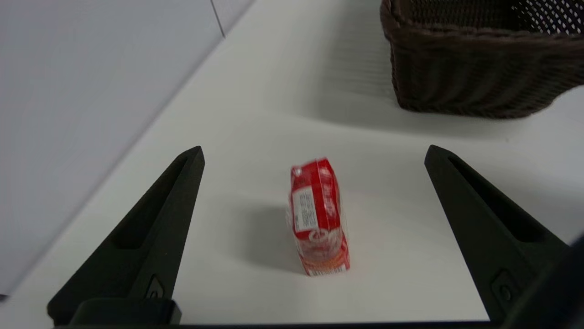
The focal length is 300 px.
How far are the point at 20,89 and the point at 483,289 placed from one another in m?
0.337

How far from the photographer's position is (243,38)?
450 mm

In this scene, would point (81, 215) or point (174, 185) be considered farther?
point (81, 215)

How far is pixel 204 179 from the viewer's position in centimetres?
30.7

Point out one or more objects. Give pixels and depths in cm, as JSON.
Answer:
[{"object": "basket", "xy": [474, 86], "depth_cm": 25.4}, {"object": "milk", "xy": [318, 214], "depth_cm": 16.9}]

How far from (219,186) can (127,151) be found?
0.453ft

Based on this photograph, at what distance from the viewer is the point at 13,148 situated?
245 mm

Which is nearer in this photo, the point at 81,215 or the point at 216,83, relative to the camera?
the point at 81,215

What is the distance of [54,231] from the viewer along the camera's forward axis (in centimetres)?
29.1

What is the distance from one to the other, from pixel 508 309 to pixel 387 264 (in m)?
0.161

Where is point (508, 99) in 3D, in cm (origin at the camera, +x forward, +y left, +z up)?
(26.0, -18.9, 6.1)

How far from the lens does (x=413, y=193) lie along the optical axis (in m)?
0.262

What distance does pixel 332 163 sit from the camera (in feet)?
0.964

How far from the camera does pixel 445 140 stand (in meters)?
0.288

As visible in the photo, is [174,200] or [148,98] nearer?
[174,200]

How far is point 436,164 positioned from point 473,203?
0.028m

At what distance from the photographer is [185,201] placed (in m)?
0.099

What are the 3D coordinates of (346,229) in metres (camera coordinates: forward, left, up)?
(0.251, -0.042, -0.052)
